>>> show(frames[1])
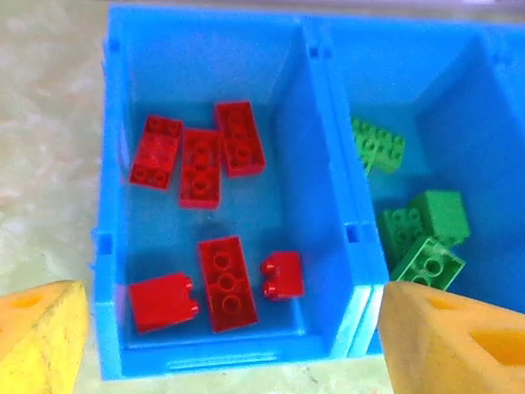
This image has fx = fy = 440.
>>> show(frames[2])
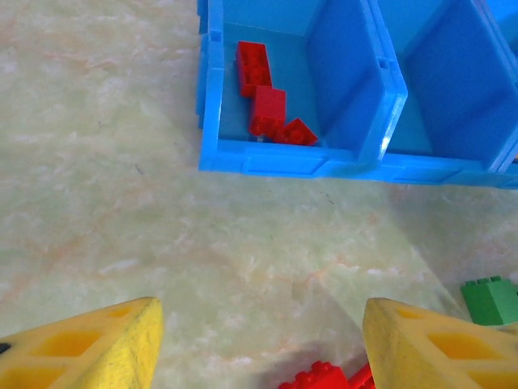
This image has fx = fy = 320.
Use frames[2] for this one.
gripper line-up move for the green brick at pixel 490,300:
Right 8 in; down 6 in.
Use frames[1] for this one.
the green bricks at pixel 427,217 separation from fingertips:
12 in.
